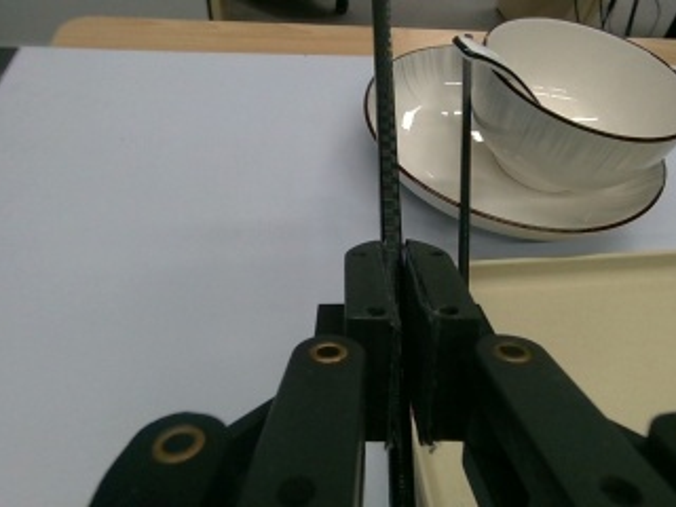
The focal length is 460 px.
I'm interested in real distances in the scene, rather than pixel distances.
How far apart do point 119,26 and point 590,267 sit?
0.419 metres

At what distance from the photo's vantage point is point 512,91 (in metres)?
0.217

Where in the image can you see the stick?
(385, 127)

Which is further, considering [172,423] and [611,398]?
[611,398]

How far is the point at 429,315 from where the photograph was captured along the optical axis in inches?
3.01

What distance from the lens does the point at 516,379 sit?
6.4cm

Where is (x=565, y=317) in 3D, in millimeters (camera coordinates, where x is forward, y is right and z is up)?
(222, 111, -32)

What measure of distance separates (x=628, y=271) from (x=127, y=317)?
253 millimetres

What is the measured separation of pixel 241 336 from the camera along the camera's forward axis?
0.205 metres

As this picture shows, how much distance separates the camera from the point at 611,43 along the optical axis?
270 mm

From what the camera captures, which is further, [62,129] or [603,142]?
[62,129]

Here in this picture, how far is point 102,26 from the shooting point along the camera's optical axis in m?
0.402

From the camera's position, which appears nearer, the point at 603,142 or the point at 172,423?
the point at 172,423

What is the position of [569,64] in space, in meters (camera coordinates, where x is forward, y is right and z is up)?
(0.279, 0.143, 0.117)

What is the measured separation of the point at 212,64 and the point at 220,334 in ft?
0.753

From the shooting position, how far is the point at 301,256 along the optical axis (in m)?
0.236

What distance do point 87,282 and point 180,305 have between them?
0.046 meters

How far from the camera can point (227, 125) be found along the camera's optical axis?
11.74 inches
